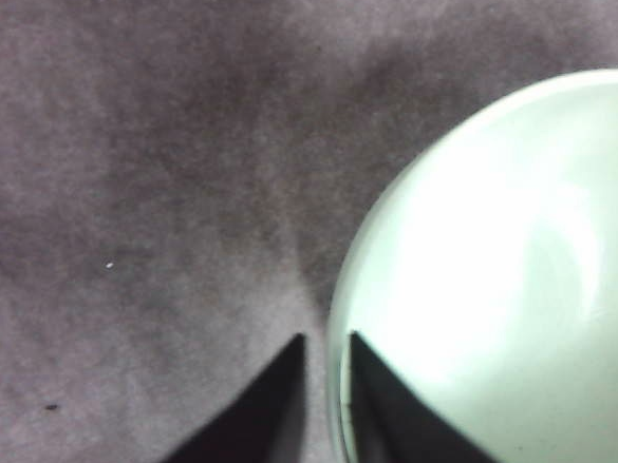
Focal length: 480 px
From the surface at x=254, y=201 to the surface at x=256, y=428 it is 85 mm.
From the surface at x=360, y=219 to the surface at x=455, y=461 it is 97 mm.
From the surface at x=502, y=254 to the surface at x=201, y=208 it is 96 mm.
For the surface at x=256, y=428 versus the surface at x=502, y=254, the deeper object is the surface at x=502, y=254.
